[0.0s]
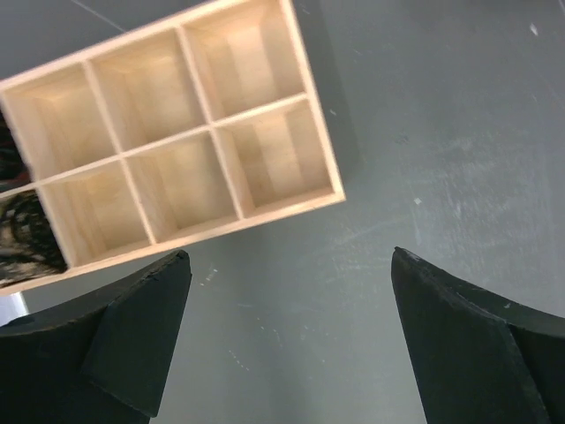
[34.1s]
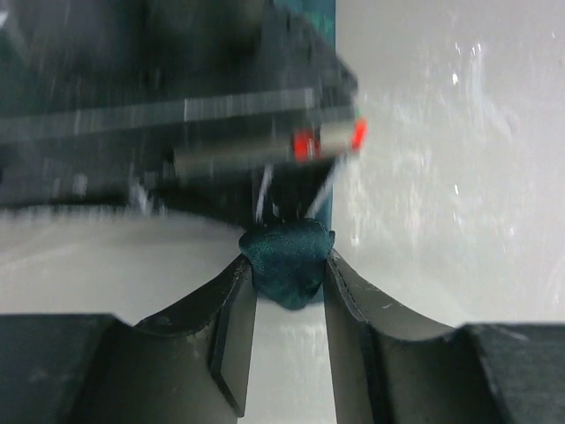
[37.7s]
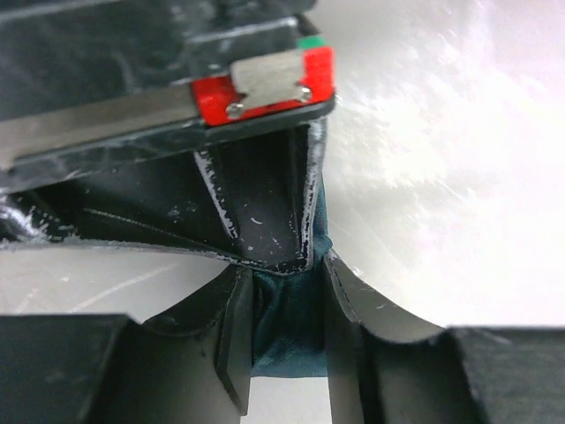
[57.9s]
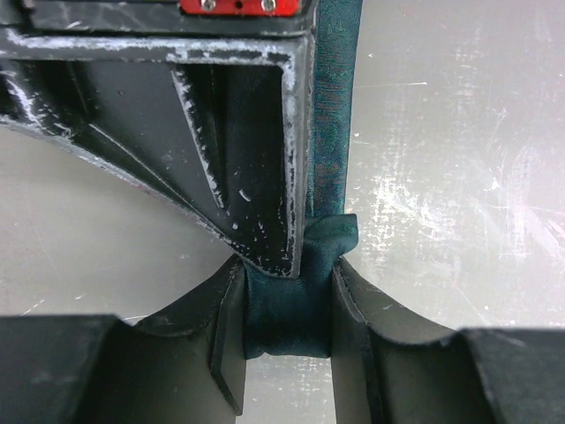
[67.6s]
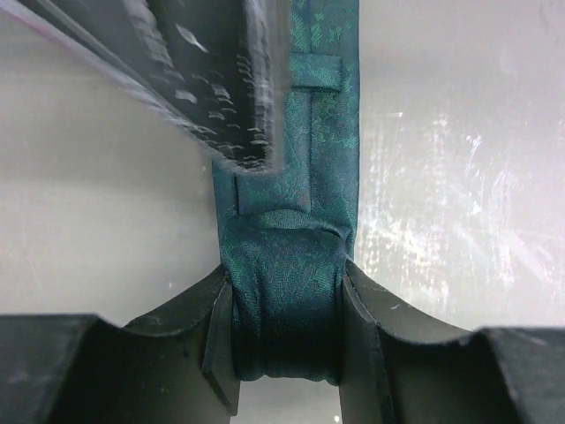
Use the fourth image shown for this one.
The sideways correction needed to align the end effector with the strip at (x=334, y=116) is 0.018 meters right.
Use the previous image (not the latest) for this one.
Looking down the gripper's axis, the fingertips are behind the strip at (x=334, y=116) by 0.039 meters.
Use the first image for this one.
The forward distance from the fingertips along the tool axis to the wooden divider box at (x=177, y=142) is 0.135 meters.
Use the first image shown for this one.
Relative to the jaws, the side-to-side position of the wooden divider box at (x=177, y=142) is 0.089 meters left.
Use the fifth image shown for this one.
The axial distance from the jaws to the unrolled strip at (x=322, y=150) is 0.031 meters.
